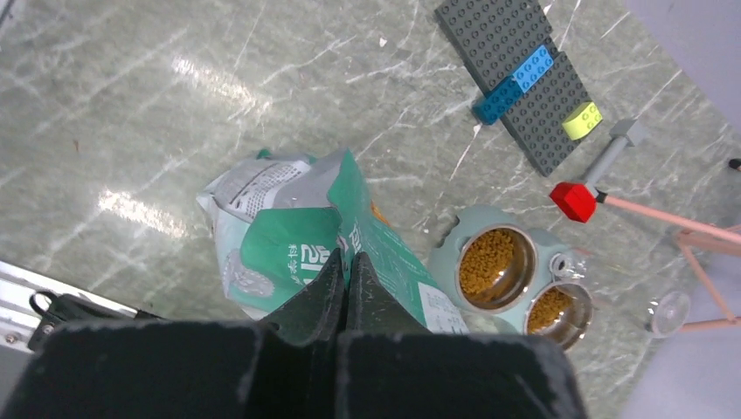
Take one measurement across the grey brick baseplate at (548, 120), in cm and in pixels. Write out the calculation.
Physical size ~ 13.0 cm
Edges: (522, 150), (582, 84)
Size in the image = sqrt((582 - 522)**2 + (150 - 84)**2) = 89 px
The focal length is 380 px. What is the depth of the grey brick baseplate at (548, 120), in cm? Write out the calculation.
Distance from the camera = focal length * physical size / size in the image = 380 * 13.0 / 89 = 55.5 cm
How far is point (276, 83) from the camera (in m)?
0.45
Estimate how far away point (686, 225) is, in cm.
53.2
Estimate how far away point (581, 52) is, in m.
0.56
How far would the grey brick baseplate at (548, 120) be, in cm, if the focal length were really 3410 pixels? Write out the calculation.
Distance from the camera = focal length * physical size / size in the image = 3410 * 13.0 / 89 = 498.1 cm
